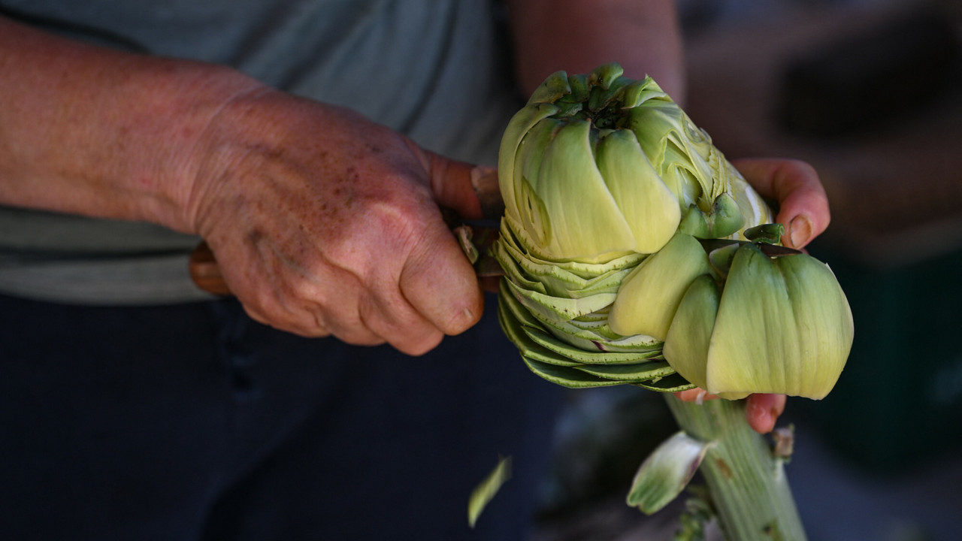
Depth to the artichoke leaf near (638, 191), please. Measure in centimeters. Roughly 31.9 cm from the viewpoint.
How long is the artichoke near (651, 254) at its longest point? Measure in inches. Somewhere around 4.9 in.
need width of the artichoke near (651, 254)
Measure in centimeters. About 8.4 cm, judging by the image.
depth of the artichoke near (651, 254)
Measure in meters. Around 0.334 m.
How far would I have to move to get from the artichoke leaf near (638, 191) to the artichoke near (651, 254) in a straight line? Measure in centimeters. It comes to 2.4 cm.
